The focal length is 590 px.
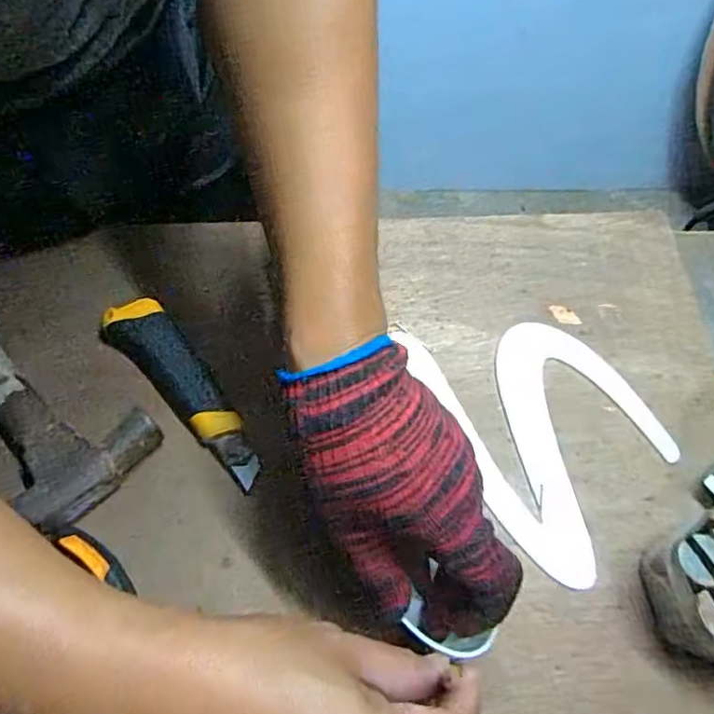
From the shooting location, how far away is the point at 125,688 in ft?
0.719

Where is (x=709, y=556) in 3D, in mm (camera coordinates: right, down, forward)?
(177, 99, 316)

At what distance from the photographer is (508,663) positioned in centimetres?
33.8

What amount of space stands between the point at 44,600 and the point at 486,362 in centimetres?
30.0

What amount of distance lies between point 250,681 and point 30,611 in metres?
0.085

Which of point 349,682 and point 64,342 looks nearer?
point 349,682

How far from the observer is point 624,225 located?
1.545 ft

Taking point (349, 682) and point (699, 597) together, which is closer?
point (349, 682)

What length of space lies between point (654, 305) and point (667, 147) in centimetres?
102.2

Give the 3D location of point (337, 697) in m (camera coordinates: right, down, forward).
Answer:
(-0.008, 0.125, 0.228)

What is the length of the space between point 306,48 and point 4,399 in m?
0.292

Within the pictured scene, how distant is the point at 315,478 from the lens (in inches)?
10.85

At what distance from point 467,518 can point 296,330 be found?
0.116m

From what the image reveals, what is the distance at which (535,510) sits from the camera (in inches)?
14.78

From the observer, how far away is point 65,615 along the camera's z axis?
8.71 inches

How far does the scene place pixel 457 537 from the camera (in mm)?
273

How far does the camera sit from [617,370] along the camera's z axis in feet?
1.367

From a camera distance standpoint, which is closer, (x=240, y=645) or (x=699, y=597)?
(x=240, y=645)

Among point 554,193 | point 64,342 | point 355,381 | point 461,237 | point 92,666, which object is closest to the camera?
point 92,666

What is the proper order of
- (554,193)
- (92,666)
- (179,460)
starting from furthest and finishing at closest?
(554,193) → (179,460) → (92,666)

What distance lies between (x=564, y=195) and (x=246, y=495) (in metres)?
1.300

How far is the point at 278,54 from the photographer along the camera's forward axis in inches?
10.61

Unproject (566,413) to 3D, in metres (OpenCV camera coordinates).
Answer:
(0.137, 0.036, 0.401)
